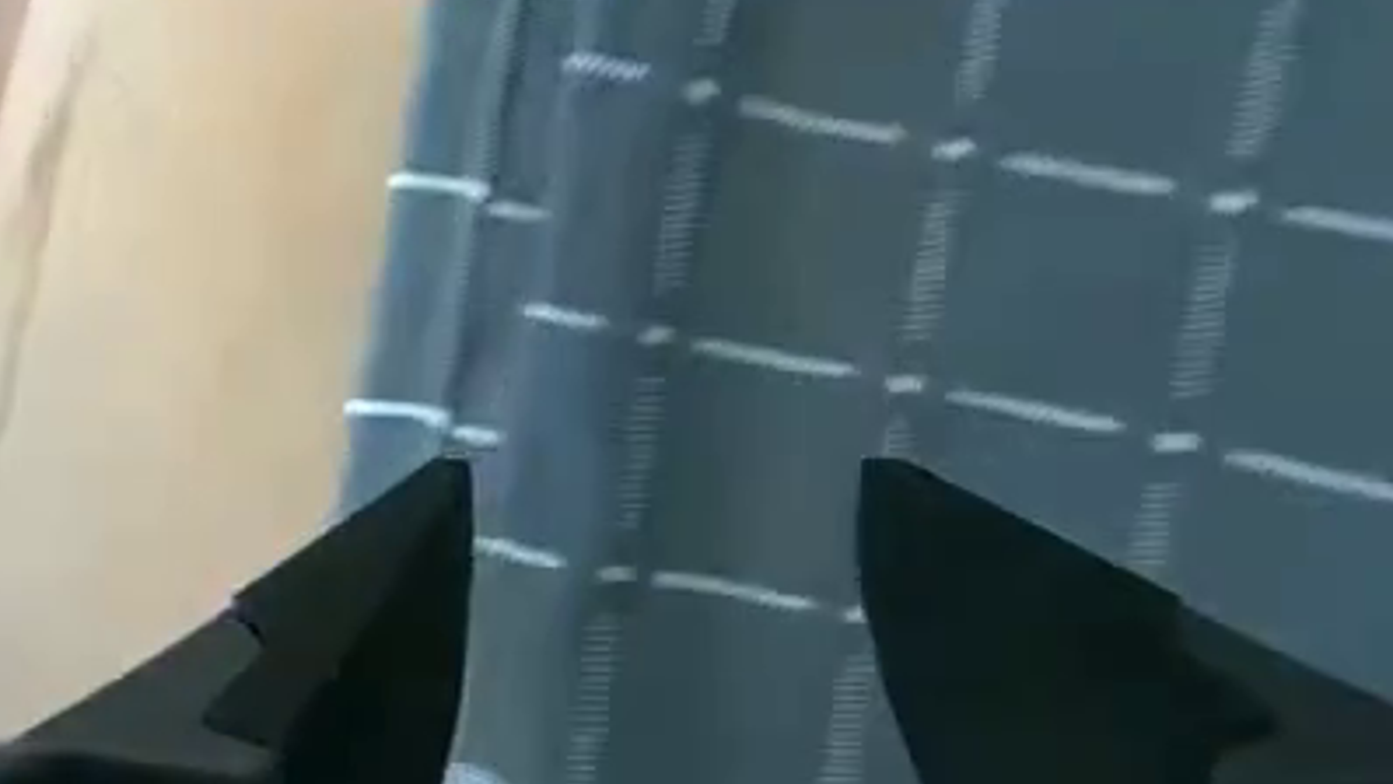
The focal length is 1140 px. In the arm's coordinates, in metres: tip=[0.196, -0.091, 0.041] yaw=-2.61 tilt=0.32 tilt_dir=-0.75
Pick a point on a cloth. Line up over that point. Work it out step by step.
Cloth: pixel (1048, 96)
Where the gripper would land: (669, 438)
Offset right in the picture ~ 0.050 m
Offset up in the picture ~ 0.045 m
Picture right, in the arm's axes = (cos(yaw), sin(yaw)) = (cos(-2.61), sin(-2.61)) = (-0.862, -0.507)
Picture up, in the arm's axes = (-sin(yaw), cos(yaw)) = (0.507, -0.862)
Move = offset right * picture right + offset up * picture up = 0.050 * (-0.862, -0.507) + 0.045 * (0.507, -0.862) = (-0.020, -0.064) m
New position = tip + move = (0.196, -0.091) + (-0.020, -0.064) = (0.176, -0.155) m
Length of the move = sqrt((-0.020)**2 + (-0.064)**2) = 0.067 m
Lined up before the move (within 0.02 m)? 0.067 >= 0.02, so no
